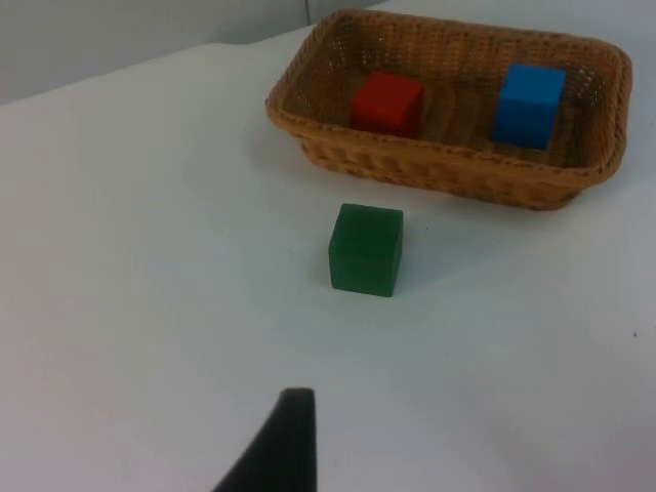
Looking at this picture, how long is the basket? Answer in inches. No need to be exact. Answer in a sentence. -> That's around 12 inches.
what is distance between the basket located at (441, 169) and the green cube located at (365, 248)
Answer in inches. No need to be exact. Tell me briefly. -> Roughly 4 inches in a straight line.
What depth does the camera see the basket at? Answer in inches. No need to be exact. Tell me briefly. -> Somewhere near 20 inches.
